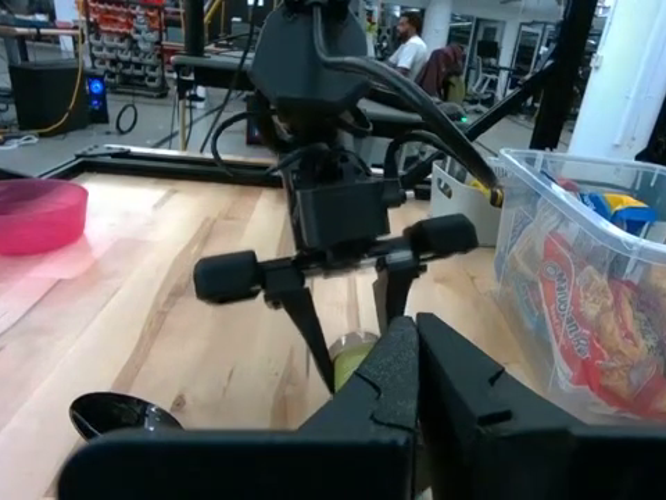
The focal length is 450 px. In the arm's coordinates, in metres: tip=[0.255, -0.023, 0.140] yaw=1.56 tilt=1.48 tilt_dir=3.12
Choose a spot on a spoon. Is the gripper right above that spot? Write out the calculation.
Spoon: pixel (106, 411)
Where the gripper would land: below the image
Error right in the image: about -0.142 m
Error up in the image: about 0.095 m
Image right, in the arm's axes = (cos(yaw), sin(yaw)) = (cos(1.56), sin(1.56)) = (0.011, 1.000)
Image up, in the arm's axes = (-sin(yaw), cos(yaw)) = (-1.000, 0.011)
Move = error right * image right + error up * image up = -0.142 * (0.011, 1.000) + 0.095 * (-1.000, 0.011) = (-0.097, -0.141) m
New position = tip + move = (0.255, -0.023) + (-0.097, -0.141) = (0.158, -0.164) m
Distance to move = sqrt((-0.097)^2 + (-0.141)^2) = 0.171 m
Lined up (within 0.02 m)? 0.171 >= 0.02, so no
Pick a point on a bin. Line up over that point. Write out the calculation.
Bin: pixel (658, 318)
Where the gripper would land: below the image
Error right in the image: about 0.181 m
Error up in the image: about 0.148 m
Image right, in the arm's axes = (cos(yaw), sin(yaw)) = (cos(1.56), sin(1.56)) = (0.011, 1.000)
Image up, in the arm's axes = (-sin(yaw), cos(yaw)) = (-1.000, 0.011)
Move = error right * image right + error up * image up = 0.181 * (0.011, 1.000) + 0.148 * (-1.000, 0.011) = (-0.146, 0.183) m
New position = tip + move = (0.255, -0.023) + (-0.146, 0.183) = (0.109, 0.160) m
Distance to move = sqrt((-0.146)^2 + 0.183^2) = 0.234 m
Lined up before moving (within 0.02 m)? 0.234 >= 0.02, so no
